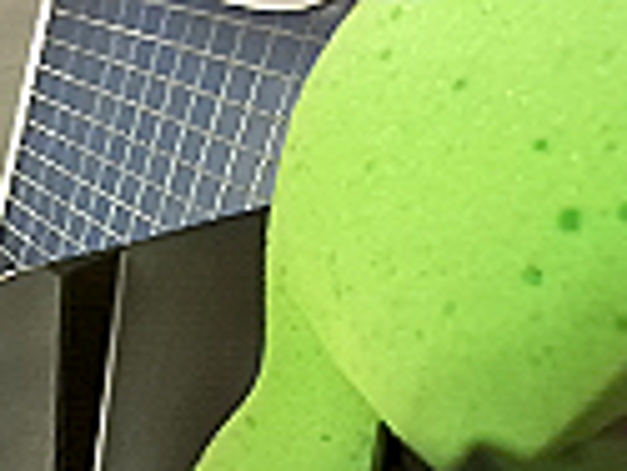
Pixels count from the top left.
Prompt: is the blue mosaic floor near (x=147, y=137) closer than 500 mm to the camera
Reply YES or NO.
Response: NO

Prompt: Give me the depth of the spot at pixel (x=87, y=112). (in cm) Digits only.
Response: 75.6

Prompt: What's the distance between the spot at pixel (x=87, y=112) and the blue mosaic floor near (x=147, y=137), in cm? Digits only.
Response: 15.6

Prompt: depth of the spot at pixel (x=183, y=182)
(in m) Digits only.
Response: 0.643

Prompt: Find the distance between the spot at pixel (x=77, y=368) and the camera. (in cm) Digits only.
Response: 34.5

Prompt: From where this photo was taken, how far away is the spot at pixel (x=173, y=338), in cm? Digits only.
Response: 32.8

